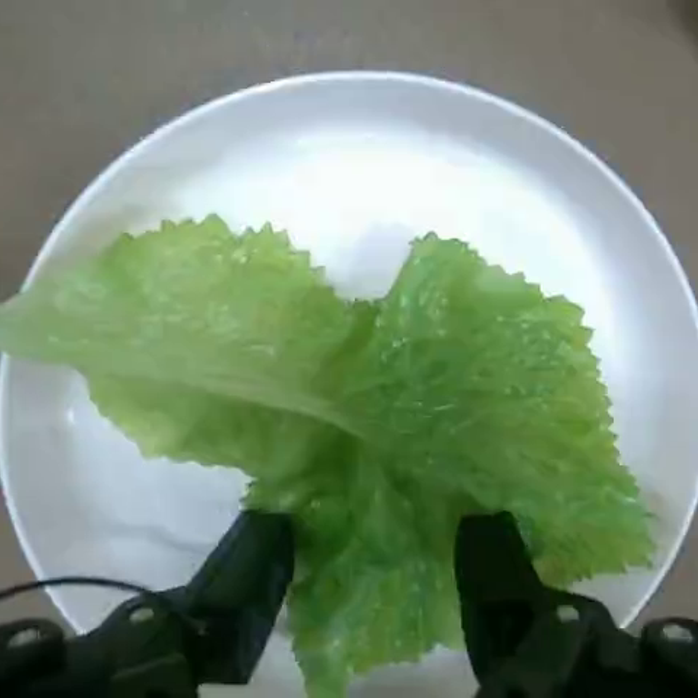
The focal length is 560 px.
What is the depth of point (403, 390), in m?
0.146
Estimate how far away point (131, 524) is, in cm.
15.8
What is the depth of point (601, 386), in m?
0.154
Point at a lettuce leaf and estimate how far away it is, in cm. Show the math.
Position in the image: (418, 407)
Edge pixels: (236, 236), (418, 656)
Apparent span = √((418 - 236)² + (656 - 236)²) = 458 px
Real span ≈ 12.1 cm
Depth = focal length · real span / apparent span = 560 · 12.1 / 458 = 14.8 cm
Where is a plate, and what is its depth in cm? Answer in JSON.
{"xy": [356, 160], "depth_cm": 14.4}
